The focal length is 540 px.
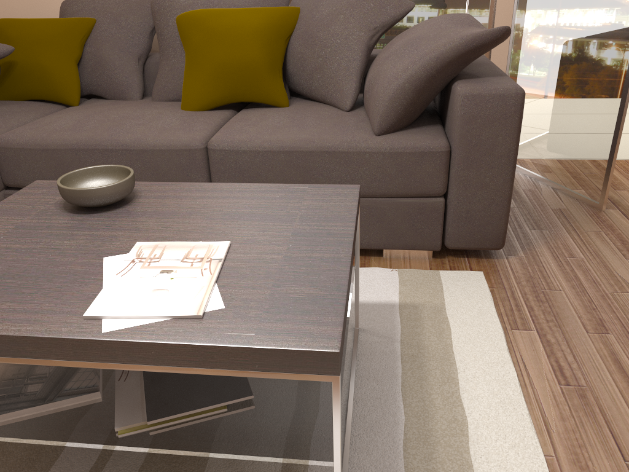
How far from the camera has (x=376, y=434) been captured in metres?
1.52

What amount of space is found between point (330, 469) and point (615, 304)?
1.34 meters

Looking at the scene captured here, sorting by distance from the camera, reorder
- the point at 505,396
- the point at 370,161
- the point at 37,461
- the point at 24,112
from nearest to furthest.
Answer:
the point at 37,461 → the point at 505,396 → the point at 370,161 → the point at 24,112

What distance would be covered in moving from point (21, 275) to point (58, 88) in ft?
6.78

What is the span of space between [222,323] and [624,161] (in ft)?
11.2

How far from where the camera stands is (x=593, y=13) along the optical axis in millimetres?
2730

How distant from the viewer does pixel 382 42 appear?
3459mm

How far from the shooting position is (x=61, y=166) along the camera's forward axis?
2.43 metres

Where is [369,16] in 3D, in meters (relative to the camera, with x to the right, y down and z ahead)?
(0.26, -1.03, 2.55)

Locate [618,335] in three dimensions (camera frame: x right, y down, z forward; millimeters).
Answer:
(1066, 347, 1908)

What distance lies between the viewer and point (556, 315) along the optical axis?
2025 millimetres

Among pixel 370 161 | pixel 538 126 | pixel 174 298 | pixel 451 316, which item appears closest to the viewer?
pixel 174 298

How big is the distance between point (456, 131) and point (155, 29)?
1949 millimetres

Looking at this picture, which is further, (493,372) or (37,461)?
(493,372)

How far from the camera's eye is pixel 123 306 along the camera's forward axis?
1.12 meters

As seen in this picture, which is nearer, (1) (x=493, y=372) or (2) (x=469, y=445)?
(2) (x=469, y=445)

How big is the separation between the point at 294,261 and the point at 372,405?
0.61 meters

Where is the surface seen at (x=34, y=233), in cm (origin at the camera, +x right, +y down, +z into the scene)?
(-76, -1, 147)

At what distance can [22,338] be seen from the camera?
105cm

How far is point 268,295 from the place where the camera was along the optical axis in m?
1.15

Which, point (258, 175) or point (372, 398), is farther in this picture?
point (258, 175)

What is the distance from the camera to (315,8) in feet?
8.96

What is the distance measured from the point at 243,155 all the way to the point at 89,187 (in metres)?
0.74
